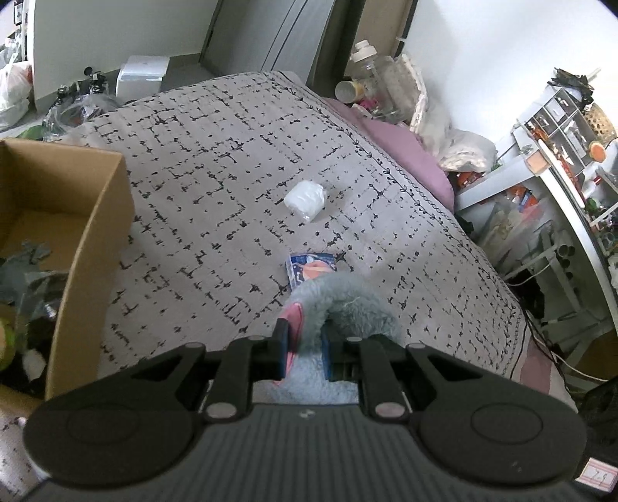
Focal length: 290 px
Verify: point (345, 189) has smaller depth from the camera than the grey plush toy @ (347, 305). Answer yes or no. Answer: no
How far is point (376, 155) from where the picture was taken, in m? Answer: 0.464 m
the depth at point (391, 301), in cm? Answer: 33.1 cm
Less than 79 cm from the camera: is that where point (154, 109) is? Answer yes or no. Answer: yes
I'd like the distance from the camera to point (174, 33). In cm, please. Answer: 94.4 cm
